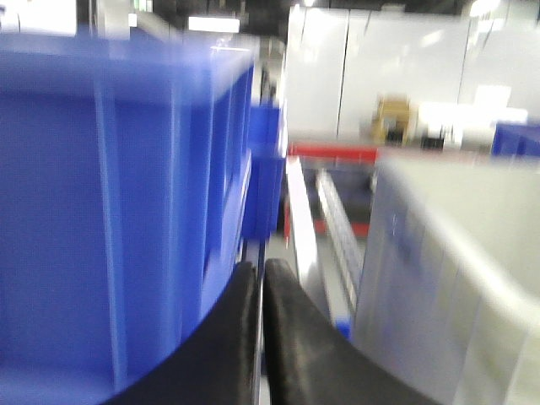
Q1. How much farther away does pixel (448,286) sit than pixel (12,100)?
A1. Pixel (448,286) is 3.9 in farther back.

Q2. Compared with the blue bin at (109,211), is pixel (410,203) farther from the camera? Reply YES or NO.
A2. YES.

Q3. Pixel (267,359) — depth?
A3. It's about 3.8 in away.

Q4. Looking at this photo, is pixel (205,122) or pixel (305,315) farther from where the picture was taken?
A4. The farther one is pixel (205,122).

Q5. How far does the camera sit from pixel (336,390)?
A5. The camera is 2.4 in from pixel (336,390).

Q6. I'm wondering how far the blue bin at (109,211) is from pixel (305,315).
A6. ~4.9 in

